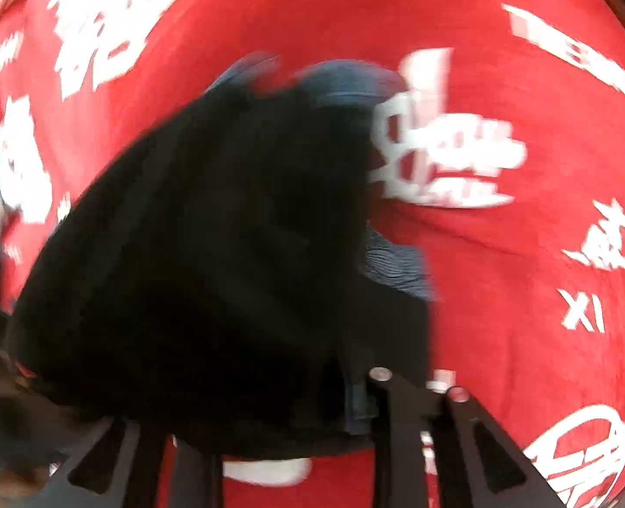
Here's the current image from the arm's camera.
Q1. Measure how far pixel column 491, row 127 and pixel column 430, row 223 are from each other. Report lengths in centimetres. Return JSON.
A1. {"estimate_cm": 12.1}

Q2. please estimate depth for pixel column 465, row 374
Report lengths in centimetres. Return JSON.
A2. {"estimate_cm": 19.8}

Q3. How far do you reckon pixel column 362, row 423 is from pixel column 435, row 237? Report lengths in centimetres. Return JSON.
A3. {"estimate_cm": 22.4}

Q4. What's the range from the camera to pixel column 491, row 127? Report lengths in centimetres. Return JSON.
A4. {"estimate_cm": 18.9}

Q5. Tell me: pixel column 435, row 237 or pixel column 447, row 92, which is nearer the camera? Return JSON.
A5. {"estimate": "pixel column 447, row 92"}

